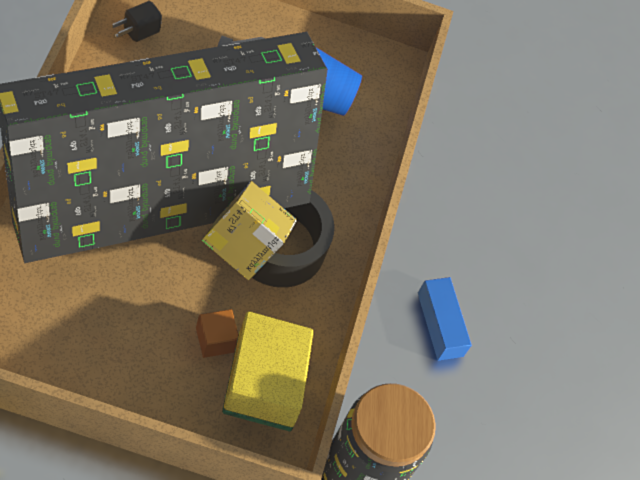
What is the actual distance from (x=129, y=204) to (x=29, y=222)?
0.317ft

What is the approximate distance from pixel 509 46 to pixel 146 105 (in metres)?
0.59

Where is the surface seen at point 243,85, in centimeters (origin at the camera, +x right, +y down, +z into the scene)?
(-7.0, -14.2, 116.8)

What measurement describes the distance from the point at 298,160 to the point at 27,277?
11.80 inches

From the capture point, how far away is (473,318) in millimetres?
1372

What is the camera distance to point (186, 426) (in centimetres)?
124.8

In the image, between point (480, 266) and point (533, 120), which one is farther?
point (533, 120)

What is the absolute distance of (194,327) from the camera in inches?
51.21

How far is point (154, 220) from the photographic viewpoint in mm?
1263

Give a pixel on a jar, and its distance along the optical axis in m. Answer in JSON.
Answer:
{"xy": [382, 436], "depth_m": 1.135}

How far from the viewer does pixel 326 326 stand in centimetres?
133.0

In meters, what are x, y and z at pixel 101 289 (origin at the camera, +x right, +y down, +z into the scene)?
(-0.223, 0.051, 1.301)

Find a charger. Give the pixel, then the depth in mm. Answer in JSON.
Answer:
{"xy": [140, 21], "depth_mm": 1432}

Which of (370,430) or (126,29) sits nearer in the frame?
(370,430)

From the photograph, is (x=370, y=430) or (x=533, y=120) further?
(x=533, y=120)

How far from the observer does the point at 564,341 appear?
4.527 ft

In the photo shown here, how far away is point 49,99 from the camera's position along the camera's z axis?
1128 millimetres

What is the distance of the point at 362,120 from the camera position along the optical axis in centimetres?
146.7

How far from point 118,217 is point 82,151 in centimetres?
10.4
